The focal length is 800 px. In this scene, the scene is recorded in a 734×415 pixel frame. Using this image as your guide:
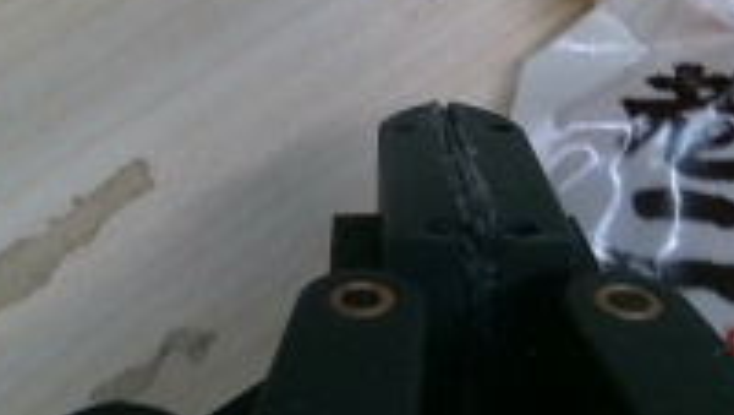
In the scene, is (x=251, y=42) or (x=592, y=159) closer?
(x=592, y=159)

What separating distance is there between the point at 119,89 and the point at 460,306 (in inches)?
3.03

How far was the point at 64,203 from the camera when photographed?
0.410ft

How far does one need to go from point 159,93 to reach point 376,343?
7.8 cm

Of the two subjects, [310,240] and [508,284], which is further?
[310,240]

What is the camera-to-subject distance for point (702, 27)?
12.6cm

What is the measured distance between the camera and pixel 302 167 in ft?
0.42

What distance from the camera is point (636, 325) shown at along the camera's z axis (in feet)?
0.22

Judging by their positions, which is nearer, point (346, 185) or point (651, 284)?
point (651, 284)

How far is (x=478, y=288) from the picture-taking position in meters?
0.08

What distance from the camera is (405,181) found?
3.32 inches

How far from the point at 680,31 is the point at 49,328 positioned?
10.7 cm

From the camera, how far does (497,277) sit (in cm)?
7.6

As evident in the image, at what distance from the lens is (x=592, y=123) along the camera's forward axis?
0.10 meters

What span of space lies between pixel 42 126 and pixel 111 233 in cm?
2.1

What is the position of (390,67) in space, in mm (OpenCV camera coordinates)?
(4, -23, 131)

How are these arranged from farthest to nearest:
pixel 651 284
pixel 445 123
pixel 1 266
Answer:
pixel 1 266 > pixel 445 123 > pixel 651 284

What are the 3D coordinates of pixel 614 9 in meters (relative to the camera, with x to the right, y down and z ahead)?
(0.042, -0.033, 0.130)

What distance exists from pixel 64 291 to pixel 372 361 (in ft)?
0.24

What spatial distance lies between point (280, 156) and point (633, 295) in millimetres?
68

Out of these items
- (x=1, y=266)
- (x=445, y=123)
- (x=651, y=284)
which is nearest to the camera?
(x=651, y=284)

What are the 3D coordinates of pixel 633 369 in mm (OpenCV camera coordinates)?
(21, 12, 63)

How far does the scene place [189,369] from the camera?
120 millimetres
